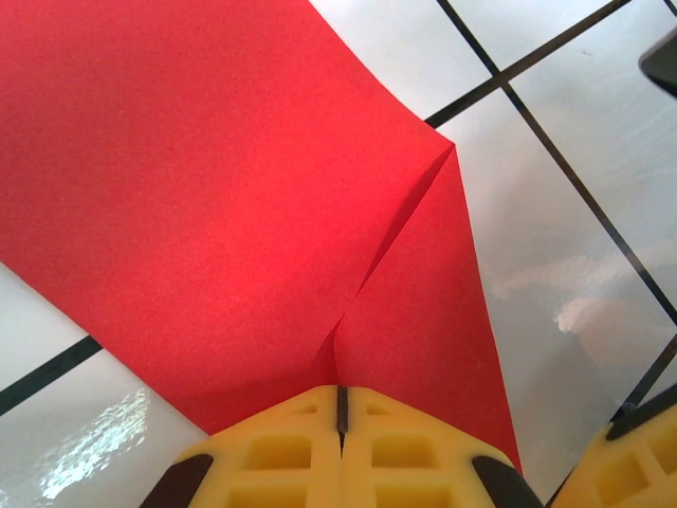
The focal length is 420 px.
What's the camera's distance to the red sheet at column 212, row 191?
3.9 inches
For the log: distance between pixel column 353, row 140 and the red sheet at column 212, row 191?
1.6 inches
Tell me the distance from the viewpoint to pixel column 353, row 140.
4.4 inches
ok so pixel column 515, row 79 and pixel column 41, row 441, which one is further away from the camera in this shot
Pixel column 515, row 79
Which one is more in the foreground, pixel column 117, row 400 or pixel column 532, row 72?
Pixel column 117, row 400
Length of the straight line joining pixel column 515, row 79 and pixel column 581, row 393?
3.9 inches
